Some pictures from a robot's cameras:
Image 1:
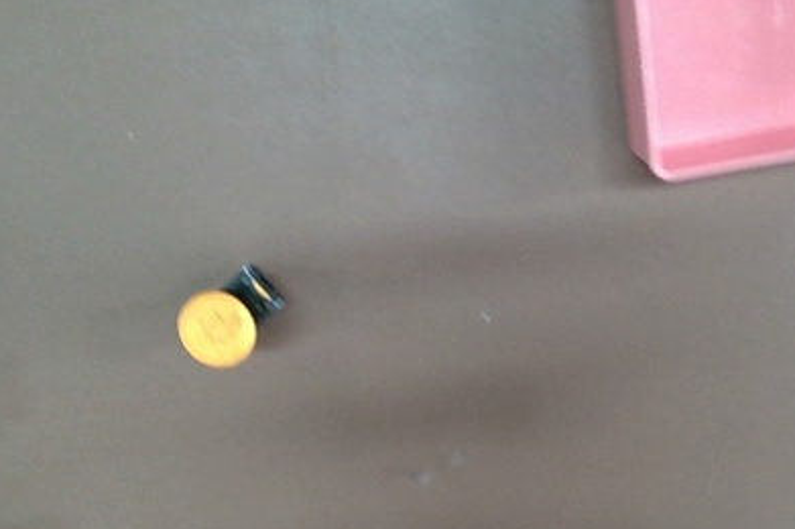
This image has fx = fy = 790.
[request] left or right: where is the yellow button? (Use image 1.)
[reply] left
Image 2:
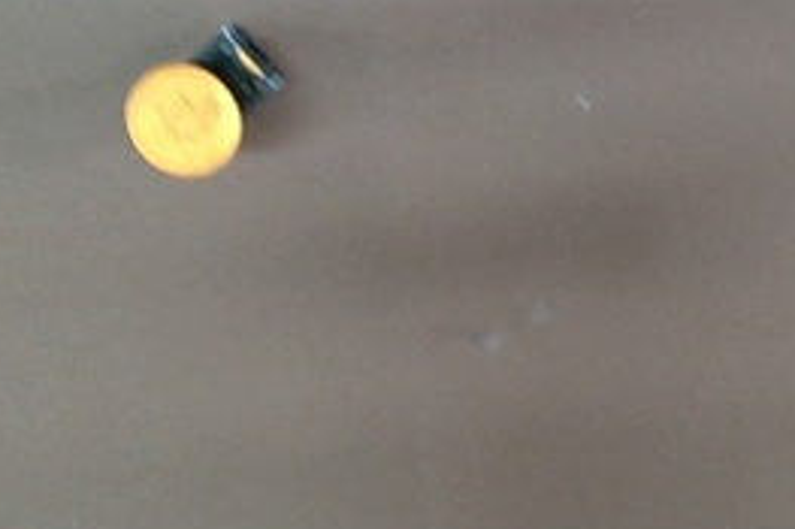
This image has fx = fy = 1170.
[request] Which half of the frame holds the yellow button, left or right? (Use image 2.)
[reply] left
